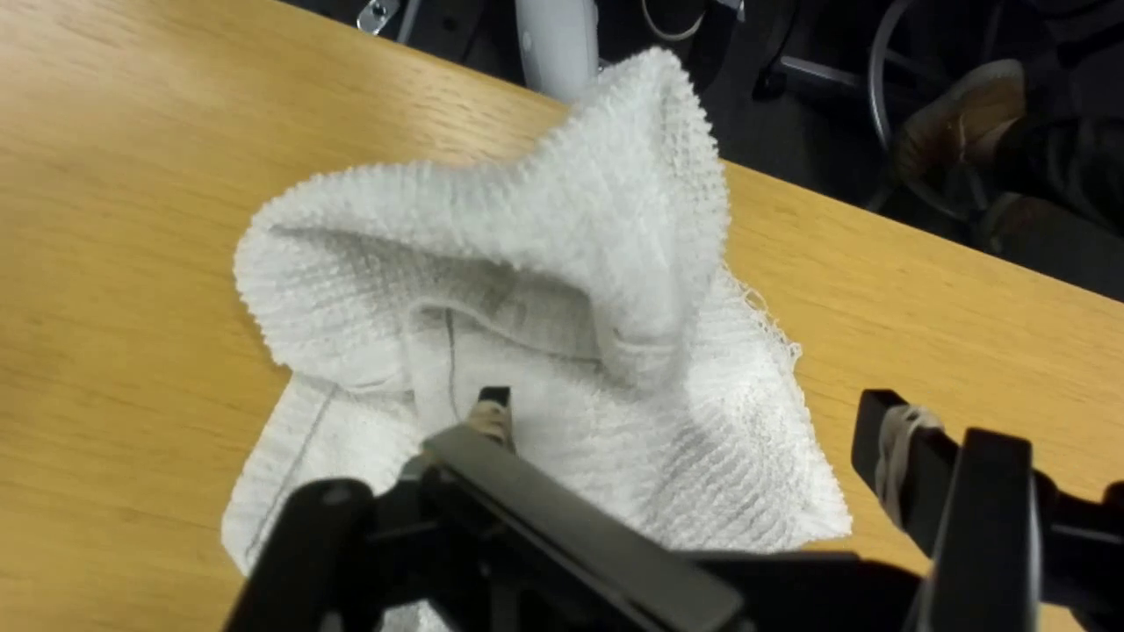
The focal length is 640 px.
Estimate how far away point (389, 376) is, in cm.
20.9
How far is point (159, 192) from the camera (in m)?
0.215
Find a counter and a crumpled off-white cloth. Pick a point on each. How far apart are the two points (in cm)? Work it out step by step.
Counter: at (133, 264), depth ~ 21.2 cm
Crumpled off-white cloth: at (571, 405), depth ~ 20.6 cm
Gap across the image ~ 15.1 cm
Depth gap = 21.2 - 20.6 = 0.6 cm
Total distance = sqrt(gap across the image**2 + depth gap**2) = sqrt(15.1**2 + 0.6**2) = 15.1 cm
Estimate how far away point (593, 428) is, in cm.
20.4
